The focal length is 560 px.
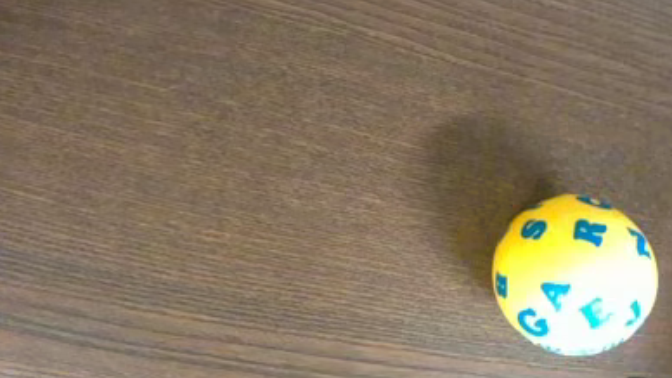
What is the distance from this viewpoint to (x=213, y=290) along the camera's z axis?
9.97 inches

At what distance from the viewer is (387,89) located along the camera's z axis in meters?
0.27

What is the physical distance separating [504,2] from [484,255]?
0.416 feet

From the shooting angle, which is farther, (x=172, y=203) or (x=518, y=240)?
(x=172, y=203)

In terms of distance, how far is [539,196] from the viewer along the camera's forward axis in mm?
274

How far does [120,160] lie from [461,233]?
16.1 cm

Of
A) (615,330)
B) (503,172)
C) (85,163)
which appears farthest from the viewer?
(503,172)

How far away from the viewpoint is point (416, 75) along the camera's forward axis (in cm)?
27.4

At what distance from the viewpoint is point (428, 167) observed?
0.27 m

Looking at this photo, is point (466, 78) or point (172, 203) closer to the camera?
point (172, 203)

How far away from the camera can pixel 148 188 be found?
10.04 inches

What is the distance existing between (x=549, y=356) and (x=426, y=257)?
78 mm

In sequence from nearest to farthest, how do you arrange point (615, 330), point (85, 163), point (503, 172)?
point (615, 330) < point (85, 163) < point (503, 172)

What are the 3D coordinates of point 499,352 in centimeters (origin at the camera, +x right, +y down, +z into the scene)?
(7.8, 7.8, 26.4)

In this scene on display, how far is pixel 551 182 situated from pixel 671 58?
0.10 meters

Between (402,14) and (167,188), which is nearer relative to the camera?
(167,188)

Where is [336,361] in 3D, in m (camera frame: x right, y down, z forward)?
(0.001, 0.079, 0.255)

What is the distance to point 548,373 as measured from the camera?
0.27m

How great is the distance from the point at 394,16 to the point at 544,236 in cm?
12.9

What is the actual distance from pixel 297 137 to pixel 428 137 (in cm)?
6.3

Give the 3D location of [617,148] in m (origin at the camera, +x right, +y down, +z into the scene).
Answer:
(0.143, -0.021, 0.281)

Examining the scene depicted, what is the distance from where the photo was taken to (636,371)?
0.886 feet

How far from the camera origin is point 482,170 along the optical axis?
0.27 meters
